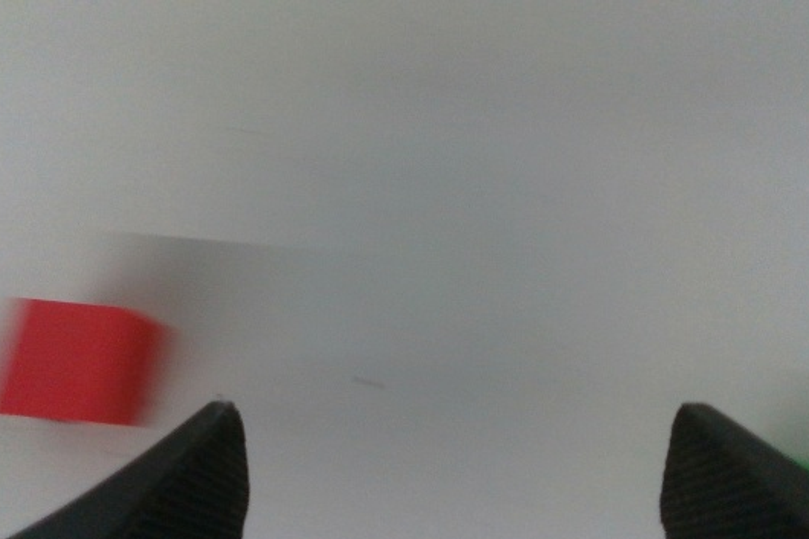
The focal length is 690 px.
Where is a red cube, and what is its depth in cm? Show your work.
Position in the image: (74, 373)
Edges: (70, 419), (83, 304)
Size in pixels = √((83 - 70)² + (419 - 304)²) = 116 px
Physical size ≈ 4.7 cm
Distance from the camera = focal length · physical size / size in pixels = 690 · 4.7 / 116 = 28.0 cm
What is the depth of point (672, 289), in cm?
36.0
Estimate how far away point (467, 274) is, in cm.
36.0
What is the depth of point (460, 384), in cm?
34.7
